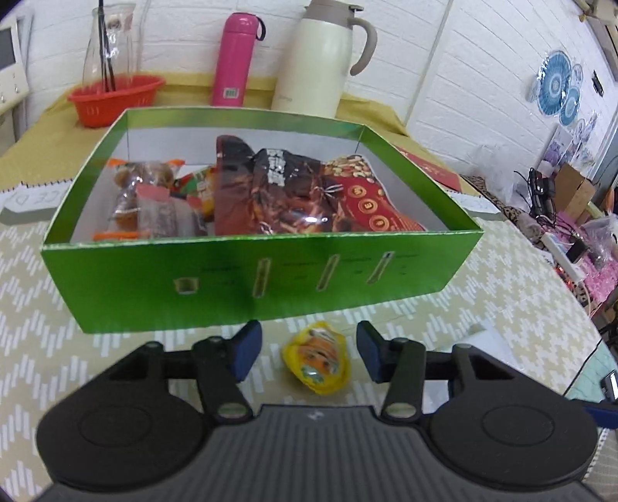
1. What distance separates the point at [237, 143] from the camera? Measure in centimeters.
22.3 cm
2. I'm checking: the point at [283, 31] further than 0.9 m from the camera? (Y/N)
N
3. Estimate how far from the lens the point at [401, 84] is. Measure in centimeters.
61.6 cm
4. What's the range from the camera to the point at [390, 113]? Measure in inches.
25.4 in
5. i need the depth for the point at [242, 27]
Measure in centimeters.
37.1 cm
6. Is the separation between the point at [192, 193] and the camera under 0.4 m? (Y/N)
Y
